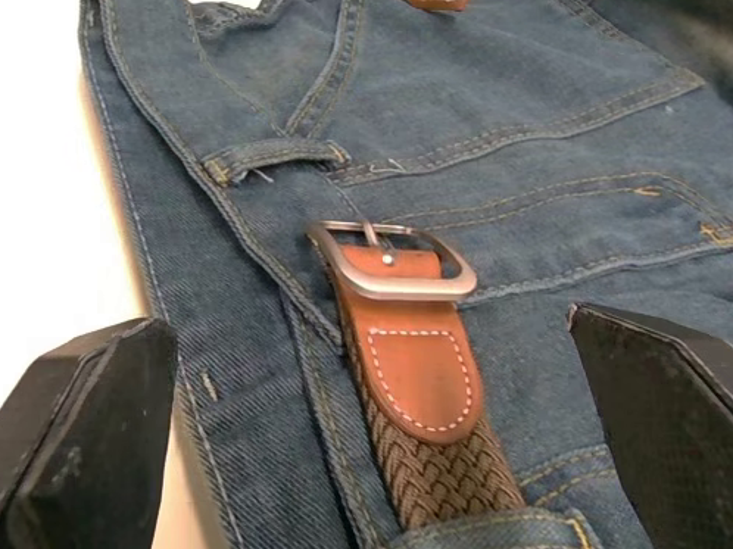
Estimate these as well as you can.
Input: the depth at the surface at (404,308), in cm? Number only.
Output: 16.0
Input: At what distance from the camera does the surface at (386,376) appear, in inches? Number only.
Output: 5.7
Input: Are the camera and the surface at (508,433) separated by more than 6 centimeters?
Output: yep
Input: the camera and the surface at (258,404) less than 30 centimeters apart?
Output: yep
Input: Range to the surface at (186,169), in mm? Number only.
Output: 197
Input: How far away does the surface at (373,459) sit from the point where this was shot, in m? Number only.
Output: 0.136
